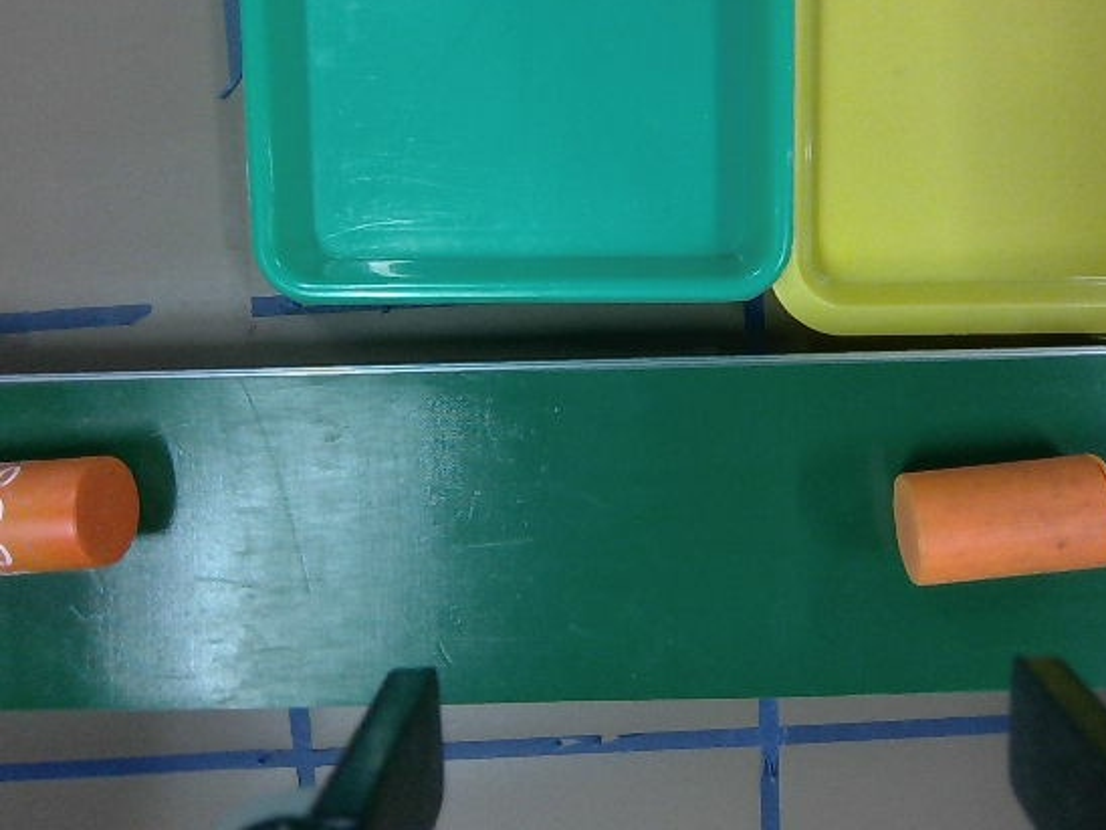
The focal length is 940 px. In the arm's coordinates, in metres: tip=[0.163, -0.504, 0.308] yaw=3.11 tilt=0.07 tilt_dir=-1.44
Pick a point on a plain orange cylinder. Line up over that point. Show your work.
Plain orange cylinder: at (1030, 515)
Going straight down, the gripper lands at: (686, 454)
Offset right in the image ≈ 0.139 m
Offset up in the image ≈ -0.025 m
Image right, in the arm's axes = (cos(yaw), sin(yaw)) = (cos(3.11), sin(3.11)) = (-1.000, 0.032)
Image up, in the arm's axes = (-sin(yaw), cos(yaw)) = (-0.032, -1.000)
Move = offset right * image right + offset up * image up = 0.139 * (-1.000, 0.032) + (-0.025) * (-0.032, -1.000) = (-0.138, 0.029) m
Target = tip + move = (0.163, -0.504) + (-0.138, 0.029) = (0.025, -0.475) m
Length of the move = sqrt((-0.138)^2 + 0.029^2) = 0.141 m
Lined up before moving (within 0.02 m)? 0.141 >= 0.02, so no
